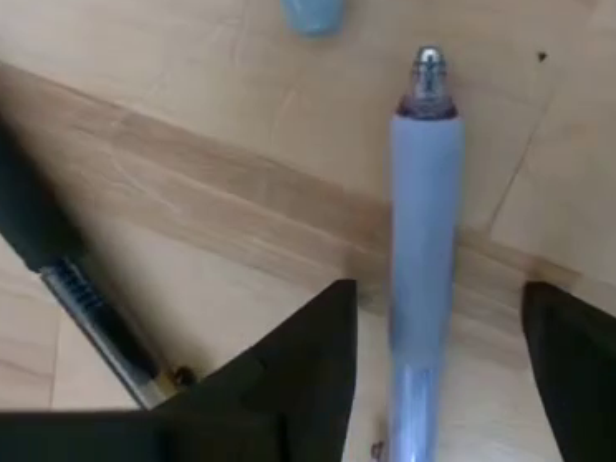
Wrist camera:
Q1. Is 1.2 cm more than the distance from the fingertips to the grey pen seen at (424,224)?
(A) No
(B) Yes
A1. (A) No

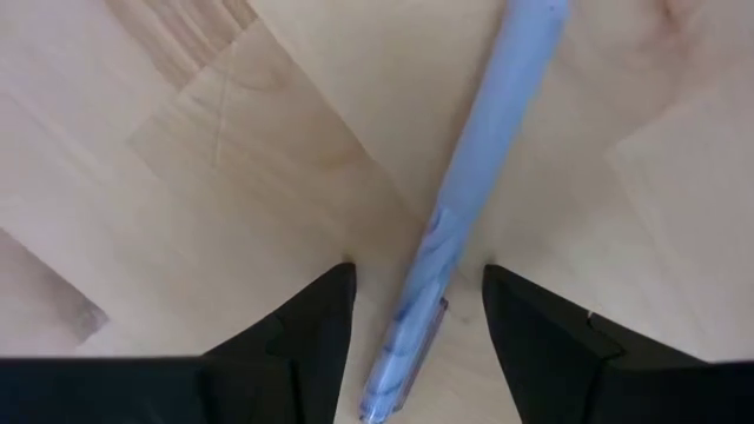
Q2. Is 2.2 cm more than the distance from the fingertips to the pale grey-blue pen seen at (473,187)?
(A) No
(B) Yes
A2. (A) No

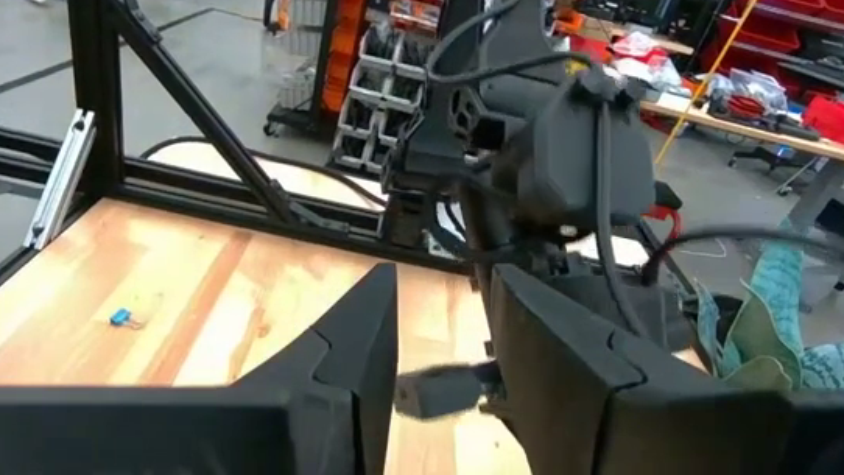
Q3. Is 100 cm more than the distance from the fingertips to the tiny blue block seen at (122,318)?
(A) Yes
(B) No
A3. (A) Yes

